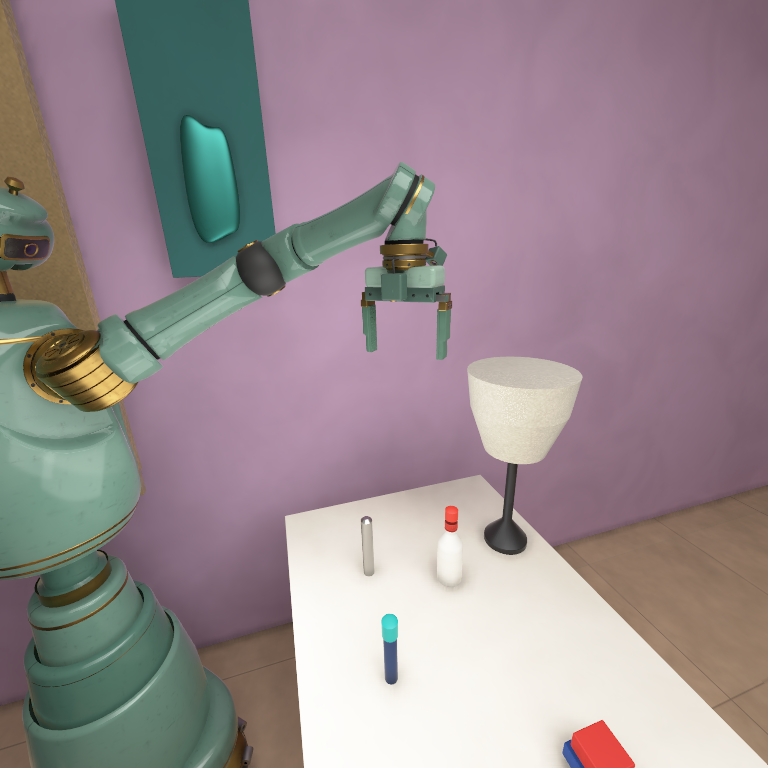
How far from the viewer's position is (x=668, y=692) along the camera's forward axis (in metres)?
0.580

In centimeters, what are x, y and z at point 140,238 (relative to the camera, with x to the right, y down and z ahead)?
(-64.9, -38.8, 98.2)

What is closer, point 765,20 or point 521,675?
point 521,675

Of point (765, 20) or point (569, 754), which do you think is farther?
point (765, 20)

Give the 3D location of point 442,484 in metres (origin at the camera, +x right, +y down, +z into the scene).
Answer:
(0.177, 0.305, 1.116)

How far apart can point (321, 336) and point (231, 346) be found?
27.7cm

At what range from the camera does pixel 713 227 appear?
154.6 centimetres

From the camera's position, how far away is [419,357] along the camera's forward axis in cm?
133.4

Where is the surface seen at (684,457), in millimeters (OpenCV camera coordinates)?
(1618, 396, 1984)

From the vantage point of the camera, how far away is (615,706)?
56.4 cm

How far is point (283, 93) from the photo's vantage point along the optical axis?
97.5 cm

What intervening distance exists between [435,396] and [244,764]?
1230 millimetres

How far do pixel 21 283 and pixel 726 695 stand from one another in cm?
242.5

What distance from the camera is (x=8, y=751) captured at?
45.64 inches

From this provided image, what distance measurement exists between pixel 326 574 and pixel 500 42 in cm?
153.1

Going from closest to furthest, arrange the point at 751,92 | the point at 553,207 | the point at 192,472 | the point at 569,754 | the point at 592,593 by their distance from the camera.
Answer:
1. the point at 569,754
2. the point at 592,593
3. the point at 192,472
4. the point at 553,207
5. the point at 751,92

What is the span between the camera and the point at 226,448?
48.39 inches

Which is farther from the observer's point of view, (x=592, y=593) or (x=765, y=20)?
(x=765, y=20)

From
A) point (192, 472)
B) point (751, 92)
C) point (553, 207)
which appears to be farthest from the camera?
point (751, 92)

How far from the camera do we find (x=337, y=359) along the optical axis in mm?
1246

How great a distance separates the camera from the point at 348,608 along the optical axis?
0.733 metres

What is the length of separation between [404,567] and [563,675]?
1.112ft

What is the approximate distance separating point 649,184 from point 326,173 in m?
1.221
